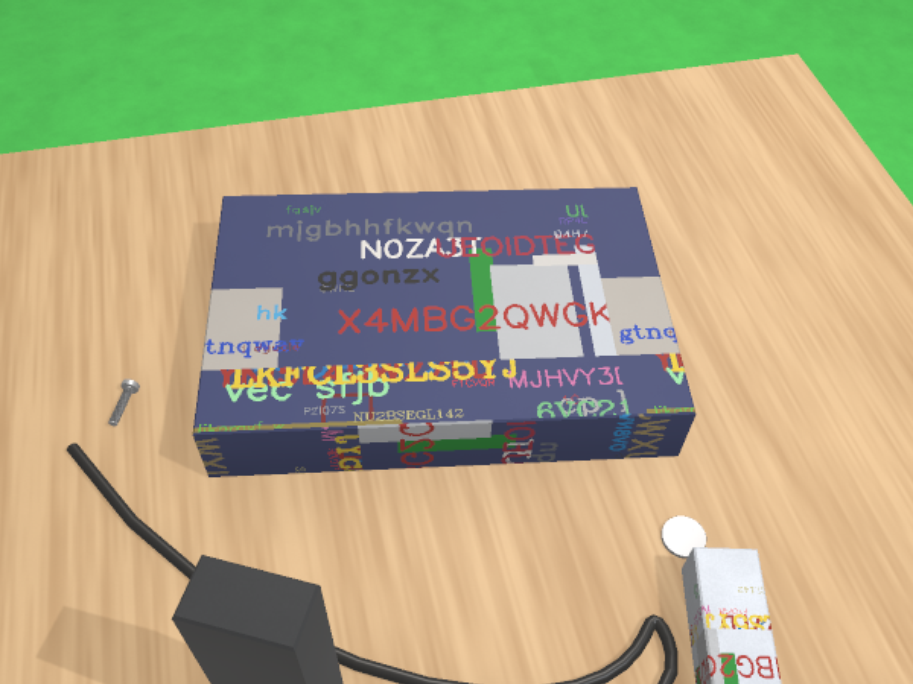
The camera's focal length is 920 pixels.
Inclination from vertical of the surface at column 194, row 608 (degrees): 90°
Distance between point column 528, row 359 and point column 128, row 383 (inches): 6.9 inches
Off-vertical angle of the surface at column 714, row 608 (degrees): 90°
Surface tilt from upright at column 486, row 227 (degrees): 90°
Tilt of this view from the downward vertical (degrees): 38°
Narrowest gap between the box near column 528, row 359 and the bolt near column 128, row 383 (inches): 1.3 inches
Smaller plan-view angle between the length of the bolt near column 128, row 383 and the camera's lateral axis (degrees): 80°
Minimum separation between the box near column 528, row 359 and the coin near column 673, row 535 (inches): 1.1 inches
